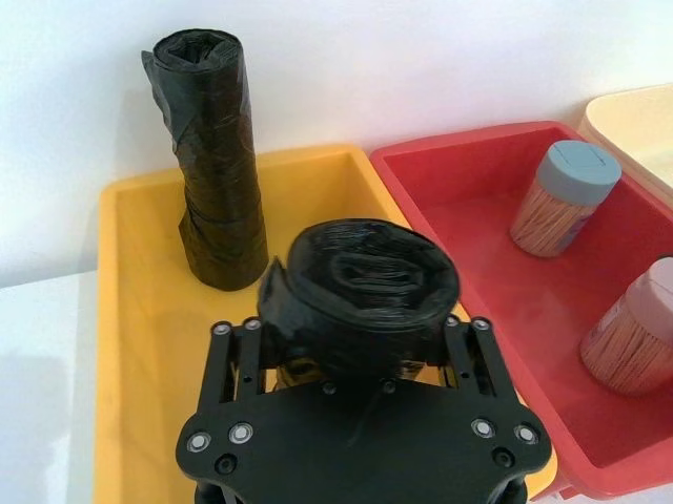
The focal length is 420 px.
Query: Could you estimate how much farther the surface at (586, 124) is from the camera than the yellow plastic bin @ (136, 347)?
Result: Close to 0.129 m.
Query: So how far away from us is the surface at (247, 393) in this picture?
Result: Depth: 0.126 m.
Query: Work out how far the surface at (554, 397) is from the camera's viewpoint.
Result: I'd say 0.270 m.
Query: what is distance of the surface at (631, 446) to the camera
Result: Maybe 0.253 m.
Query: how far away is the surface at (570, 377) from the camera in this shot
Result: I'd say 0.281 m.
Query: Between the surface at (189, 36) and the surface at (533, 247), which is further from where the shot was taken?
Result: Farther: the surface at (533, 247)
